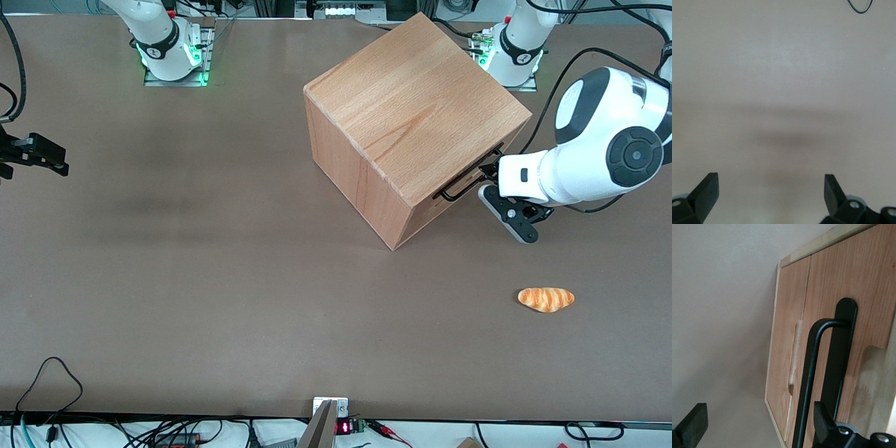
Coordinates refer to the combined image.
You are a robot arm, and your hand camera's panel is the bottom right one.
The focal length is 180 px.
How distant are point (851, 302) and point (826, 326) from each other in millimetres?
31

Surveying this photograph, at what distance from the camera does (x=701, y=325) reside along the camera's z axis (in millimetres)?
374

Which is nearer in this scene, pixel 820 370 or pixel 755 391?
pixel 820 370

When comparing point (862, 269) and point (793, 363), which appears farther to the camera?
point (793, 363)

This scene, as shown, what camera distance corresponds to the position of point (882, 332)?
0.456 feet

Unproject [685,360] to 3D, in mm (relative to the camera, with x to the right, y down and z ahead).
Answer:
(-215, 53, 379)

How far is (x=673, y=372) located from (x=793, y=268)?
33.0 centimetres

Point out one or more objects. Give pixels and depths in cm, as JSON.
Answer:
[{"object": "black handle", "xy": [838, 368], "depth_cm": 17.8}, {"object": "top drawer", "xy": [864, 294], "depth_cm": 15.8}]

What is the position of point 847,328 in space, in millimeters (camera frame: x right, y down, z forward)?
(58, -7, 170)

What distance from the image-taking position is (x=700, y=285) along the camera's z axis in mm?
357

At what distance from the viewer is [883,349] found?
138 mm

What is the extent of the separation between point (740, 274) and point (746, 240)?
68mm

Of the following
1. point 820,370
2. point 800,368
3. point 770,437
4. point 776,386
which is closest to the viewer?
point 820,370

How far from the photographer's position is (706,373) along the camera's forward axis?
1.311 ft

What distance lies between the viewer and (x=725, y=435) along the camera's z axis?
449 millimetres

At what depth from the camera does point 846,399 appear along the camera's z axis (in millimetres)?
169

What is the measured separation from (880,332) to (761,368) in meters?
0.333

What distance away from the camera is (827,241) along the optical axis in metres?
0.216
